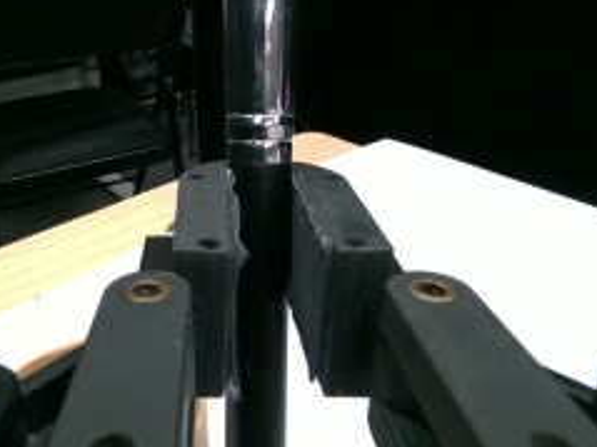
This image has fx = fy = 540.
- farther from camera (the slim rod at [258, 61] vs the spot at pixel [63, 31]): The spot at pixel [63, 31]
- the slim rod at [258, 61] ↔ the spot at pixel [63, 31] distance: 981 millimeters
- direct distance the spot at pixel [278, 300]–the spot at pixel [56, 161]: 1036 millimeters
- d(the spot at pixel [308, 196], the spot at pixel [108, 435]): 51 millimeters
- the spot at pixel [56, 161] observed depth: 1009 millimeters
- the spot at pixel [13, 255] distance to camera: 386 millimeters
